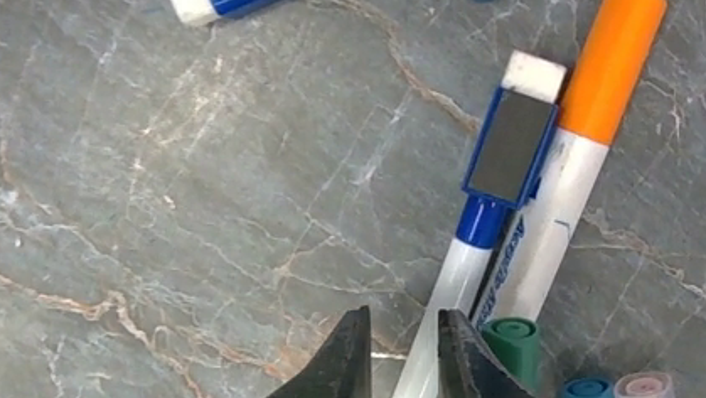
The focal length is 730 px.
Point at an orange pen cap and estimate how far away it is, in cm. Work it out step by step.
Location: (632, 7)
Edges: (581, 49), (641, 74)
Apparent span = √((641 - 581)² + (74 - 49)²) = 65 px
Real span ≈ 1.3 cm
Depth = focal length × real span / apparent span = 730 × 1.3 / 65 = 14.6 cm
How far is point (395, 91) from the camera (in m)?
0.157
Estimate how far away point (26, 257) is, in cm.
17.4
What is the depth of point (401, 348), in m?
0.171
